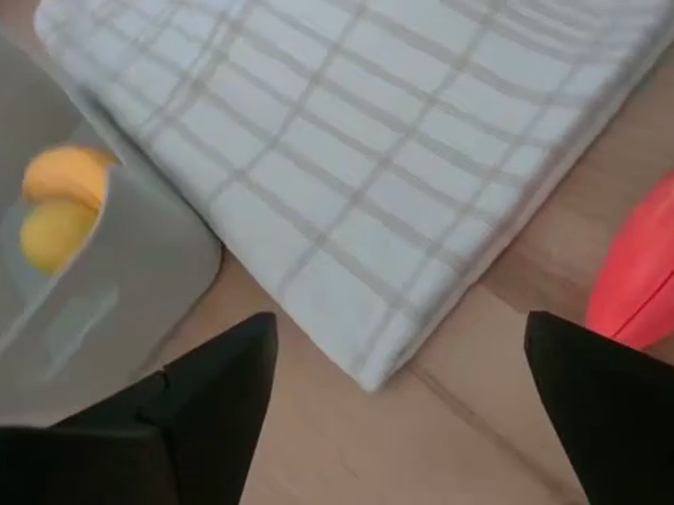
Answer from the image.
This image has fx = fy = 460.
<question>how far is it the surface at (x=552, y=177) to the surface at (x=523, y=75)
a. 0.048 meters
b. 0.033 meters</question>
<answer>a. 0.048 meters</answer>
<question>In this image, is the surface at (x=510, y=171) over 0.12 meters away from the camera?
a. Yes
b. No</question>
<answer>a. Yes</answer>
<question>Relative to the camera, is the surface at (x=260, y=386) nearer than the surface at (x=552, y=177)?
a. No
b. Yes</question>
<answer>b. Yes</answer>
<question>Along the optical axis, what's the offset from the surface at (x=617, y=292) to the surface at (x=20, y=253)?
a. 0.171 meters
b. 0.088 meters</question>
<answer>a. 0.171 meters</answer>
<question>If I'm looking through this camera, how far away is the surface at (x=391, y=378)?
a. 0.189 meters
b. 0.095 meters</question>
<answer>a. 0.189 meters</answer>
